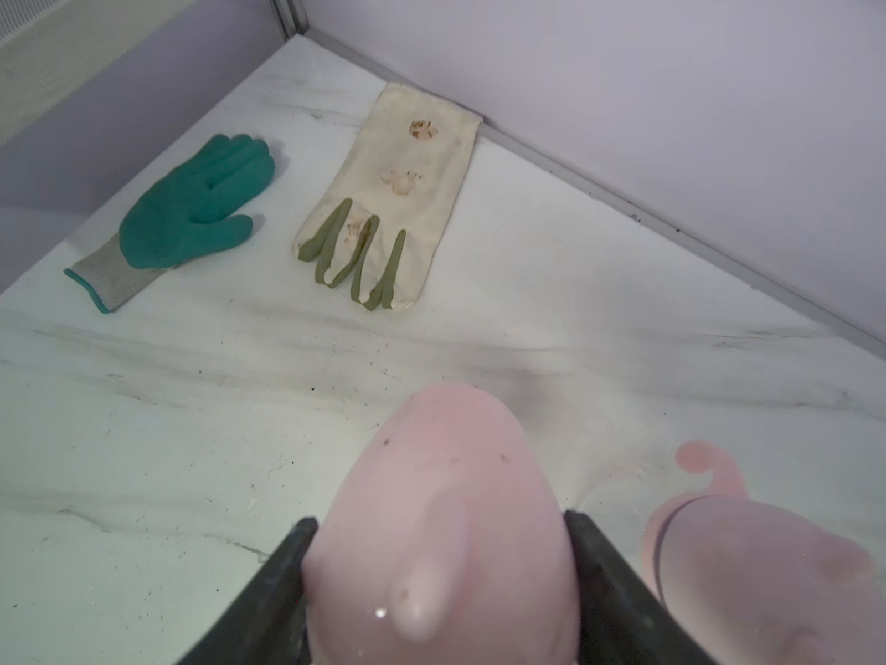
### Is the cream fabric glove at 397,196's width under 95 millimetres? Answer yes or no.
No

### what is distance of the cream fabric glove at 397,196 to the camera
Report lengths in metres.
0.397

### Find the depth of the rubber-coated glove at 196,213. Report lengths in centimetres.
38.8

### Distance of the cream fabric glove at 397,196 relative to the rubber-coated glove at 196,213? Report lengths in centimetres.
21.0

